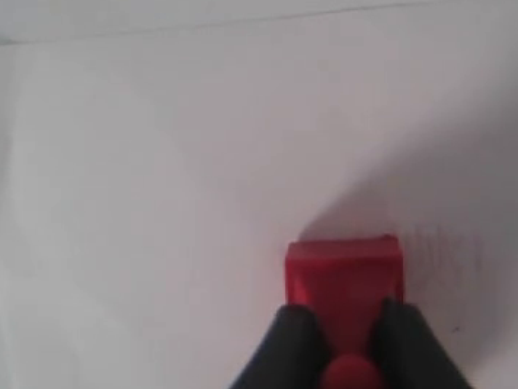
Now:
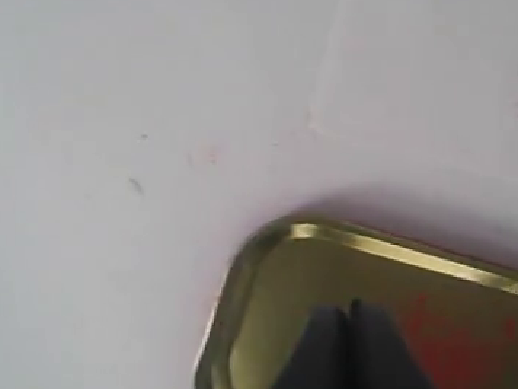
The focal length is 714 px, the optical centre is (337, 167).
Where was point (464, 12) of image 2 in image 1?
[168, 332]
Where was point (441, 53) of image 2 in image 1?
out of view
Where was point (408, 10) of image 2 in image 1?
[88, 362]
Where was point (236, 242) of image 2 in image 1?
out of view
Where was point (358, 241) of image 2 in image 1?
out of view
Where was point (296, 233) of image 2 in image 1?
out of view
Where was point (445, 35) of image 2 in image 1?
[157, 373]
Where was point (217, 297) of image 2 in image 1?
out of view
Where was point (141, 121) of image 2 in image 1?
out of view
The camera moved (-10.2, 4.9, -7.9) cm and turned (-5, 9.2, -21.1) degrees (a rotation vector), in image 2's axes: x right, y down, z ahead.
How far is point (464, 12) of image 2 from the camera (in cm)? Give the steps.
Match in image 1: (168, 332)
Lens distortion: small
Without the rotation = (168, 332) rotated by (5, -9.2, 21.1) degrees = (6, 180)
Parallax in x = 6 − 464 = -458 px
Pixels from centre = 6 − 337 = -331 px
Depth = (focal length × move right − pixels from centre × move ahead) / parallax = (714 × (-10.2) − (-331) × (-7.9)) / (-458) = (-7282.8 − 2614.9) / (-458) = -9897.7 / (-458) = 21.6 cm
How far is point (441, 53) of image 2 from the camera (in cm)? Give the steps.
Match in image 1: out of view, so can't triangulate
Estimated depth ≈ 21.9 cm
